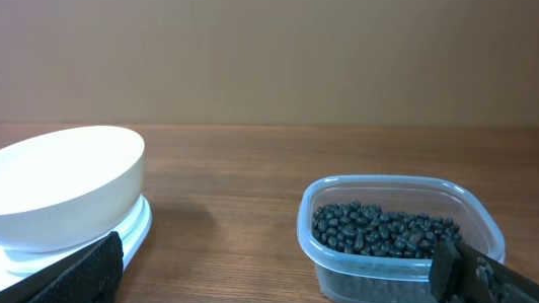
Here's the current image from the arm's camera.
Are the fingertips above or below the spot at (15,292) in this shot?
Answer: Above.
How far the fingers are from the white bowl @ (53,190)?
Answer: 15.1 inches.
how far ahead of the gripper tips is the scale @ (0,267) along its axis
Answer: 6.2 inches.
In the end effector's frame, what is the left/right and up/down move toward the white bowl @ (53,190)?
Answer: Left: 10.4 inches; down: 5.6 inches.
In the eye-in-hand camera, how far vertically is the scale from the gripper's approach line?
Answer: Down: 6.8 inches.
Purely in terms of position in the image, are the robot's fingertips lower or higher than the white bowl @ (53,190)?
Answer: Lower.
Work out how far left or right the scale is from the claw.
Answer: Left: 10.6 inches.
